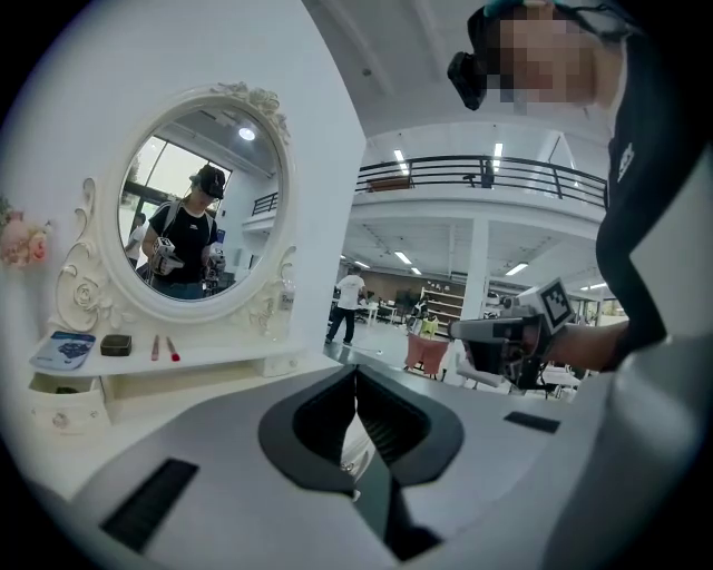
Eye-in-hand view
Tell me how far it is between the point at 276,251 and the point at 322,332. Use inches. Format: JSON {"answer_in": 20.2}
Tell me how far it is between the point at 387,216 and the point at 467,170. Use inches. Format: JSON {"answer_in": 68.5}
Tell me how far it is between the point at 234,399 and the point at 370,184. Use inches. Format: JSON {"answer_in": 150.2}
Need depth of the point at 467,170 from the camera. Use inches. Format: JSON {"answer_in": 91.9}
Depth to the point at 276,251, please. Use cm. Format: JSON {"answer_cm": 51.0}
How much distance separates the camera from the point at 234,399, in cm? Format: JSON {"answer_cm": 29.8}
